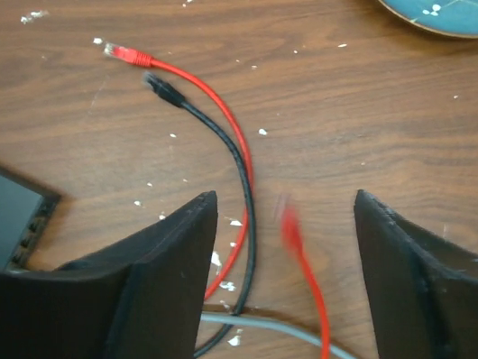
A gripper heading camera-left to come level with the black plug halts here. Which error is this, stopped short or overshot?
Stopped short
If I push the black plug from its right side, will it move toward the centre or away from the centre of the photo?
Away from the centre
